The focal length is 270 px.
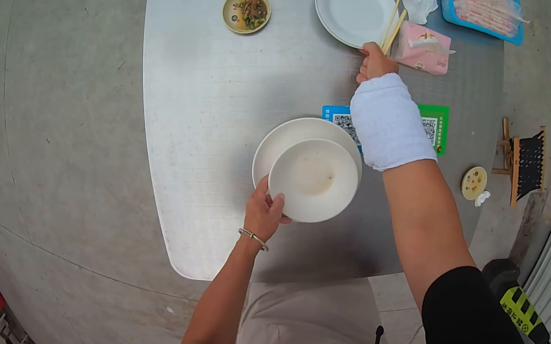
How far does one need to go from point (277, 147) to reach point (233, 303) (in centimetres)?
30.1

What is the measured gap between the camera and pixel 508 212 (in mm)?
1149

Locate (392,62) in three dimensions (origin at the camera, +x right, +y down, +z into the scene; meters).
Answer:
(0.201, -0.192, 0.403)

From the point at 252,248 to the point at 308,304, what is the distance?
0.315m

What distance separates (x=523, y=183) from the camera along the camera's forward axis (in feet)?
2.634

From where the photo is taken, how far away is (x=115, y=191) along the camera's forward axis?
3.941 feet

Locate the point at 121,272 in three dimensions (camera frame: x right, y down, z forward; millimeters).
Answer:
(-951, 606, 1334)

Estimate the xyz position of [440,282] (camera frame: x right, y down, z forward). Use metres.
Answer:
(0.169, 0.117, 0.219)

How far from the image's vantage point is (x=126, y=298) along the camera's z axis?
1.412m

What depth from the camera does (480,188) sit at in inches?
22.58

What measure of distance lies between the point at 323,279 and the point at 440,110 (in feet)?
1.784

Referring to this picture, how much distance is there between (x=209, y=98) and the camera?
1.663 ft

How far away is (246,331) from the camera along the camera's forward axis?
568mm

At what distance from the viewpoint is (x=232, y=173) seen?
1.847 feet

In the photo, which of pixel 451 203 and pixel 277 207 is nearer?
pixel 451 203

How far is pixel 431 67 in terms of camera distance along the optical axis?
1.453 feet

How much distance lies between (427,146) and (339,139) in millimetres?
197

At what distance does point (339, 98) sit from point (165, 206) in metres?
0.457

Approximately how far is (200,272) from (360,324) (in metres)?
0.431
